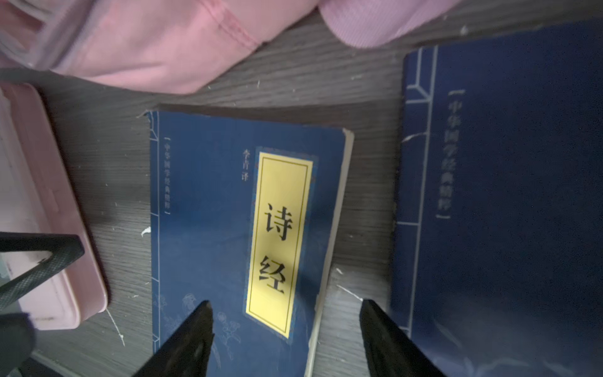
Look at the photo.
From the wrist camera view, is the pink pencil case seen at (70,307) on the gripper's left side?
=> Yes.
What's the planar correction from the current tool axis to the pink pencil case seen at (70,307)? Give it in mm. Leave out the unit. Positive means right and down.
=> (-179, 71)
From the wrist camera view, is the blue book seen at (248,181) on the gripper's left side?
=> Yes.
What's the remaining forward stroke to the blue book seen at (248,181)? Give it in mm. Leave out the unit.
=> 45
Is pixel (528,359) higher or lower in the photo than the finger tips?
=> Lower.
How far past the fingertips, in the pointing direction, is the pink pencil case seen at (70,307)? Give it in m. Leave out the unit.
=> 0.055
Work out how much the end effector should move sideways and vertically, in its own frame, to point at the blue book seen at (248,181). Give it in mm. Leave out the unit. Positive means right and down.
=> (-21, -39)
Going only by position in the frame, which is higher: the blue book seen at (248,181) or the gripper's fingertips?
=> The blue book seen at (248,181).
